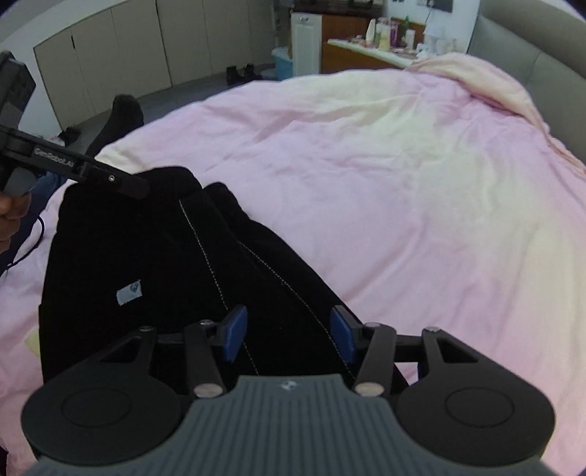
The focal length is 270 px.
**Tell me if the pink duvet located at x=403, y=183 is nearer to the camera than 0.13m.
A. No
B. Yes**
A

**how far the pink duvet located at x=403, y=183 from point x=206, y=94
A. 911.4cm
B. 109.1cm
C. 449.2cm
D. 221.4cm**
D

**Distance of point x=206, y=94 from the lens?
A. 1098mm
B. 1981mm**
B

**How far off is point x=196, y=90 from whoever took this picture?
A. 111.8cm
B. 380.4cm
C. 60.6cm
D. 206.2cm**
D

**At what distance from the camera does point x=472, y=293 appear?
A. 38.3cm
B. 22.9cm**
B

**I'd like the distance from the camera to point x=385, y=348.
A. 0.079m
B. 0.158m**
A

